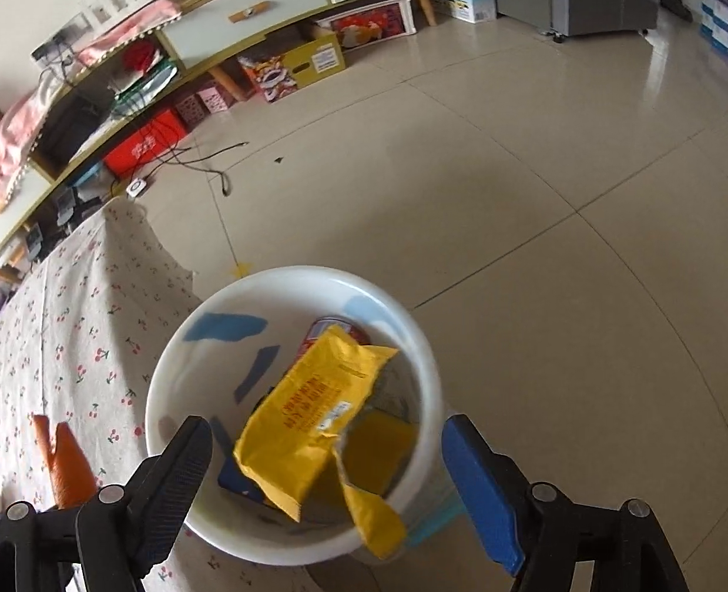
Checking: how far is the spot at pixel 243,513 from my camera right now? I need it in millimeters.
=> 190 mm
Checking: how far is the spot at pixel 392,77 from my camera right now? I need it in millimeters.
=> 895 mm
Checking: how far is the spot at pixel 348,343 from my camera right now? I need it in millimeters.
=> 230 mm
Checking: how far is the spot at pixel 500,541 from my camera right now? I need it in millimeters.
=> 64 mm
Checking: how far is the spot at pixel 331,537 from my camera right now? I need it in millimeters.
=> 156 mm
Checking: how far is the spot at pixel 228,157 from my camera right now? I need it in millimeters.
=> 862 mm
